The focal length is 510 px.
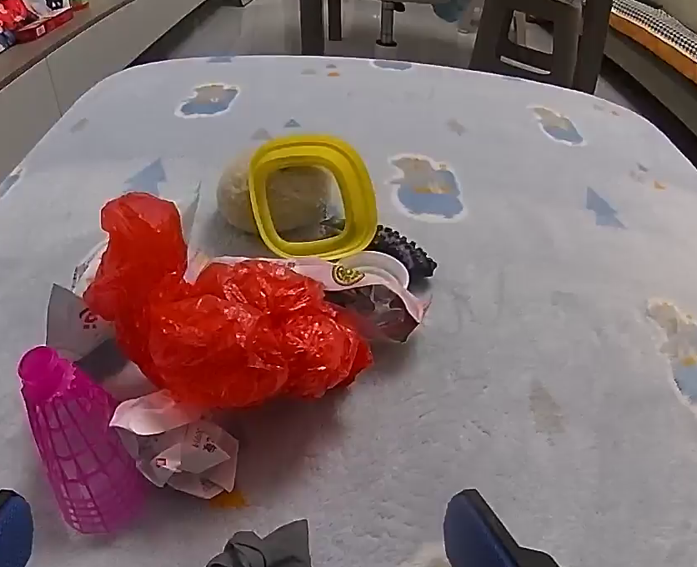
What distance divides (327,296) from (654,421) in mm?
188

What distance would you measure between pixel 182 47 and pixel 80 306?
2.284 meters

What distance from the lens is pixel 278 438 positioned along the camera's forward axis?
21.0cm

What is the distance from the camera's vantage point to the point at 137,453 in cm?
16.6

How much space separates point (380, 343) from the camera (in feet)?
0.836

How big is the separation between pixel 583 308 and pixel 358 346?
6.50 inches

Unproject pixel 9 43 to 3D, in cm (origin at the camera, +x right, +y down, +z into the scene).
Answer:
(-75.6, -62.3, 93.8)

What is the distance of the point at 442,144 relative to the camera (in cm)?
42.4

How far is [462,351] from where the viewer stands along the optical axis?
256 millimetres

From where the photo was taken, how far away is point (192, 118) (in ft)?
1.432

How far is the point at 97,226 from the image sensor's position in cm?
31.1

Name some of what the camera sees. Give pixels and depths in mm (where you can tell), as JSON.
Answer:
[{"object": "pink mesh shuttlecock", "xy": [78, 457]}, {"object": "fluffy light-blue cover", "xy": [570, 382], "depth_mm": 247}, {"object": "crumpled red plastic bag", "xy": [237, 332], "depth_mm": 166}, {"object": "yellow ring lid", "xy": [312, 198]}]

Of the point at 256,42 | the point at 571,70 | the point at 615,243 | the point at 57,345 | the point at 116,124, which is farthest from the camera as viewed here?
the point at 256,42

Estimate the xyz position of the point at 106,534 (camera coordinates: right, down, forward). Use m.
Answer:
(-0.093, 0.098, 0.167)

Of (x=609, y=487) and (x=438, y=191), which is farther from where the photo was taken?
(x=438, y=191)

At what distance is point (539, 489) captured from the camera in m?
0.202

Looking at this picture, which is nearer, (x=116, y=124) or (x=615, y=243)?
(x=615, y=243)

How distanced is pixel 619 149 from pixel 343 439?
1.470ft
